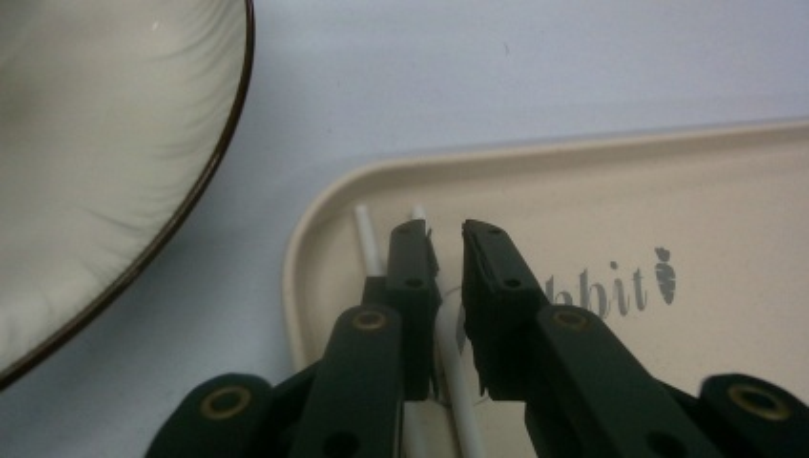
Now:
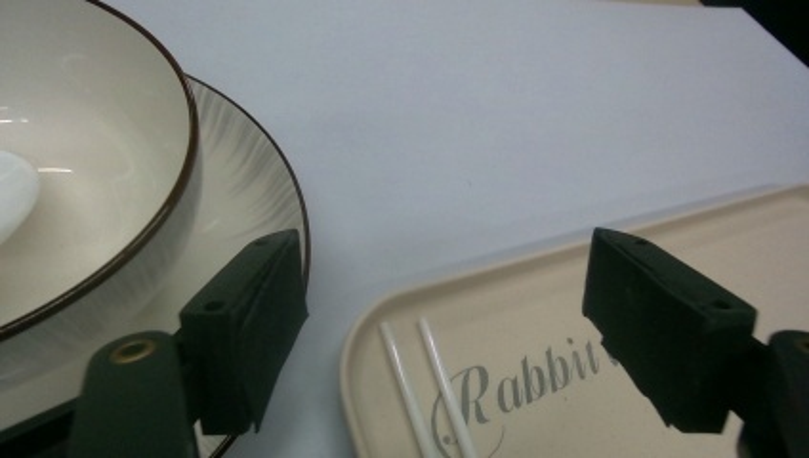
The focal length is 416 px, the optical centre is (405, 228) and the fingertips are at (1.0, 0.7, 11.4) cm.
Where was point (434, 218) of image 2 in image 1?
[450, 84]
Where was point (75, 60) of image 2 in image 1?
out of view
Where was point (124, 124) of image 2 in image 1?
out of view
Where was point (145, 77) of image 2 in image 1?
out of view
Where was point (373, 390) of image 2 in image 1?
[336, 292]
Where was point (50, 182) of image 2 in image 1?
out of view
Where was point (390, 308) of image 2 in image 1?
[371, 186]
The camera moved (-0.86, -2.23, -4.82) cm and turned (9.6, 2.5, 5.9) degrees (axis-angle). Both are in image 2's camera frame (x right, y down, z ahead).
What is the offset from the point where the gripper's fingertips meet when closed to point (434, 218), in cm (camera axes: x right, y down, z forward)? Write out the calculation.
Same point in image 1: (450, 84)
Lens distortion: small
Without the rotation = (450, 84) rotated by (-9.6, -2.5, -5.9) degrees = (419, 156)
Parallax in y = 156 - 218 = -62 px
Pixels from centre = 156 - 228 = -72 px
Depth = (focal length * move down - pixels from centre * move ahead) / parallax = (416 * (-2.23) - (-72) * (-4.82)) / (-62) = (-927.68 - 347.04) / (-62) = -1274.72 / (-62) = 20.6 cm
Right of the camera = (x - centre x) * depth / focal length = (434 - 405) * 20.6 / 416 = 1.4 cm
Down from the camera = (y - centre y) * depth / focal length = (218 - 228) * 20.6 / 416 = -0.5 cm
From the fingertips = (right, down, depth) - fingertips = (1.4, -0.5, 20.6) - (1.0, 0.7, 11.4) = (0.4, -1.2, 9.2) cm
Would the fingertips close on that exact spot? no
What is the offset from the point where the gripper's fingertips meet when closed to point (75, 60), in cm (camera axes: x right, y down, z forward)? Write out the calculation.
Same point in image 1: out of view, so can't triangulate
Depth: about 12.6 cm
Right of the camera: about -10.1 cm
Down from the camera: about -5.2 cm
From the fingertips = (right, down, depth) - fingertips = (-10.1, -5.2, 12.6) - (1.0, 0.7, 11.4) = (-11.1, -5.9, 1.2) cm
Would the fingertips close on that exact spot? no
